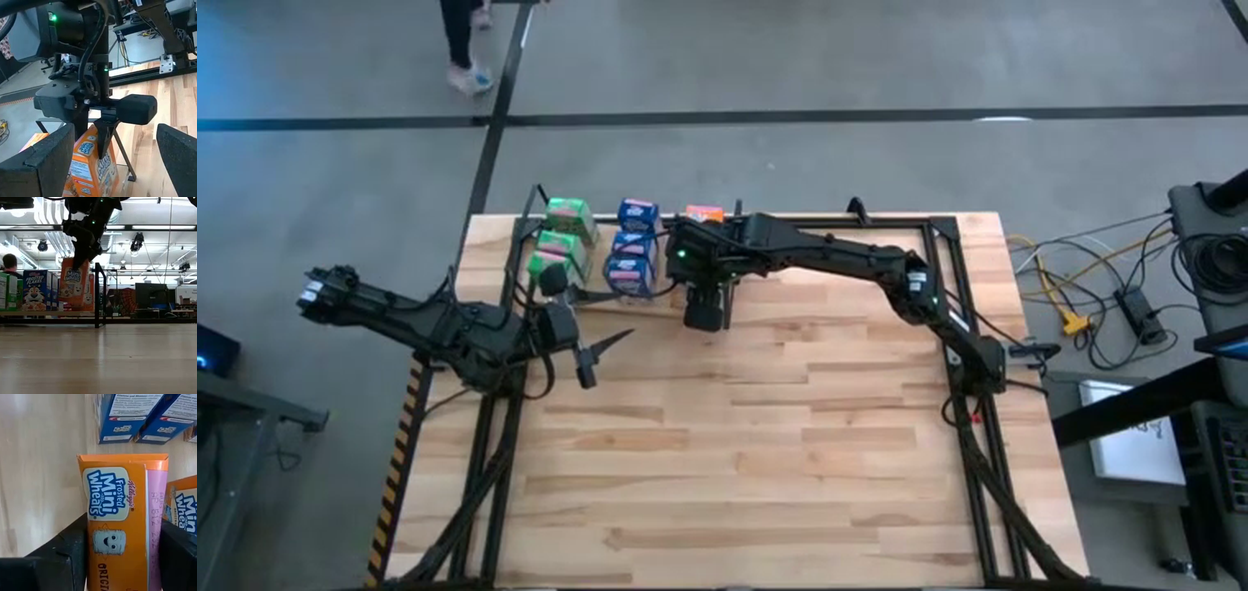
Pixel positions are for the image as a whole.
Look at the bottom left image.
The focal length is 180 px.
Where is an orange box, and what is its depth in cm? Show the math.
Pixel: (121, 531)
Edges: (88, 522), (160, 522)
Size in the image = 160 - 88 = 72 px
True size ~ 3.1 cm
Distance from the camera = focal length * true size / size in the image = 180 * 3.1 / 72 = 7.8 cm
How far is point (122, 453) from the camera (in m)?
0.239
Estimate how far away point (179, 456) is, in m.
0.252
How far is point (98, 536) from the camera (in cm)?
7.7
